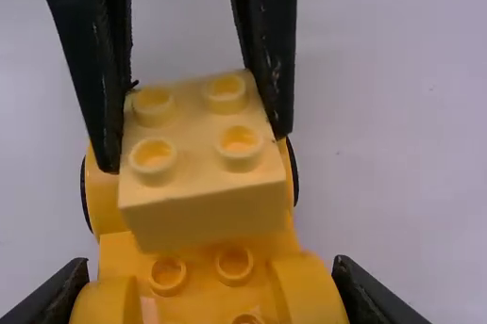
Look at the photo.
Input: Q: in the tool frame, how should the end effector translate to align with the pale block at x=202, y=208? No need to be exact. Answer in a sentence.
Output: Jog 0 cm left and 3 cm up.
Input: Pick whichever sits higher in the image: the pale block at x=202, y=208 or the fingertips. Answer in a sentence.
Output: The pale block at x=202, y=208 is higher in the image.
